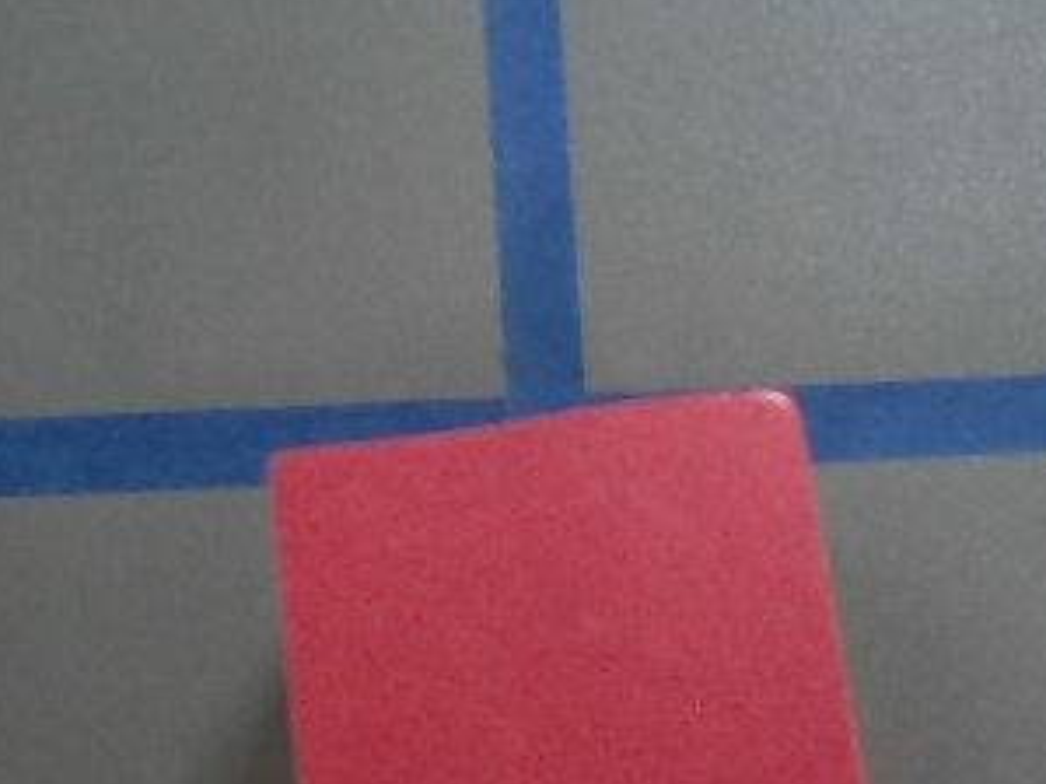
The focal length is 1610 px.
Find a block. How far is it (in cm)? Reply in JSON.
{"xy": [575, 722], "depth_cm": 14.6}
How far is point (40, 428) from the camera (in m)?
0.203
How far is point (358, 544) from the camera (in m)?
0.150
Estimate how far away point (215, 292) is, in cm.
20.6
